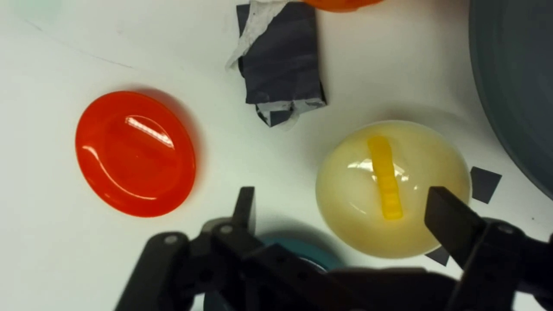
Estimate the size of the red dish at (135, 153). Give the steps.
True size: about 9.7 cm
Edge pixels: (88, 106), (183, 201)
Size in the image = sqrt((183 - 88)^2 + (201 - 106)^2) = 134 px
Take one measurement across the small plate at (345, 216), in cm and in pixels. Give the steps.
True size: about 8.1 cm
Edge pixels: (350, 246), (433, 130)
Size in the image = sqrt((433 - 350)^2 + (246 - 130)^2) = 143 px
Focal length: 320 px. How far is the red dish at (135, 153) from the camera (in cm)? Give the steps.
Depth = focal length * true size / size in the image = 320 * 9.7 / 134 = 23.2 cm
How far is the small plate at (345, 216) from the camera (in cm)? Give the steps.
Depth = focal length * true size / size in the image = 320 * 8.1 / 143 = 18.1 cm
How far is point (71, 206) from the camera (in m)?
0.273
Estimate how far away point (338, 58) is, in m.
0.199
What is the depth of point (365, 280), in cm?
9.2
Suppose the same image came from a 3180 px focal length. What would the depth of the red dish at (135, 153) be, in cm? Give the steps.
Depth = focal length * true size / size in the image = 3180 * 9.7 / 134 = 230.2 cm
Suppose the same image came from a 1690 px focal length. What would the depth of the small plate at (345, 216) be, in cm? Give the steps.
Depth = focal length * true size / size in the image = 1690 * 8.1 / 143 = 95.7 cm
